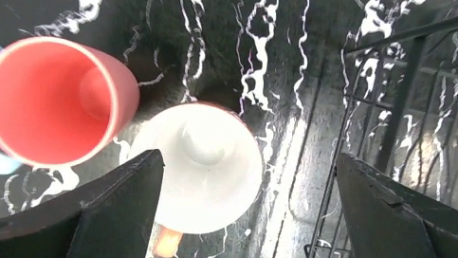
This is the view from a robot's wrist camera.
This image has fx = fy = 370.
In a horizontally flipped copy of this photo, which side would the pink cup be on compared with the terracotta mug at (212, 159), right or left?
right

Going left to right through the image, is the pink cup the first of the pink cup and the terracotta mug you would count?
yes

